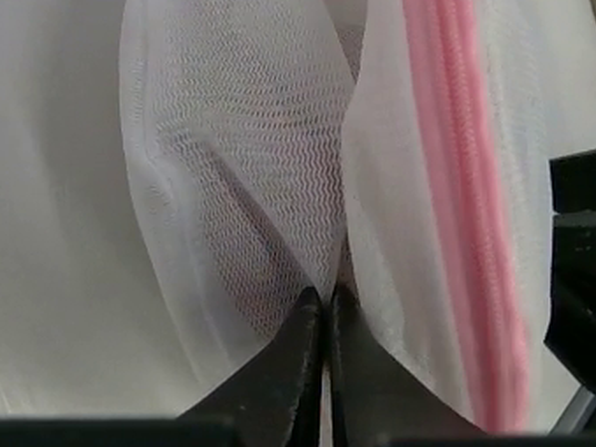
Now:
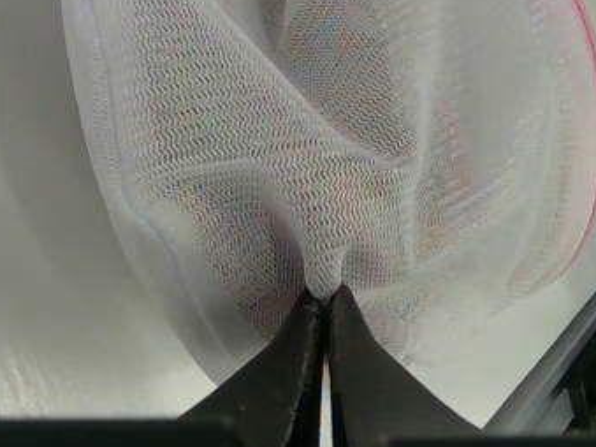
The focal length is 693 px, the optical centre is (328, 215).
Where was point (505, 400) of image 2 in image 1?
out of view
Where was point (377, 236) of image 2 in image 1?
moved
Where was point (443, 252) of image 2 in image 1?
out of view
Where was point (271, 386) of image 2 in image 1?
on the gripper
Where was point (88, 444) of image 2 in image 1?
on the gripper
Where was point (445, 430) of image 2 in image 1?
on the gripper
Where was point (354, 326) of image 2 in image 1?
on the gripper
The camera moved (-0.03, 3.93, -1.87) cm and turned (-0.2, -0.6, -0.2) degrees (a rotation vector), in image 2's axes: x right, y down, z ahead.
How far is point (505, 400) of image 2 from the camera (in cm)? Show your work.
Match in image 1: out of view, so can't triangulate
Depth ≈ 38.0 cm
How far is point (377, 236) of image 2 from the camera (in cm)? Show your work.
Match in image 1: it moved, so can't triangulate
Depth ≈ 14.6 cm
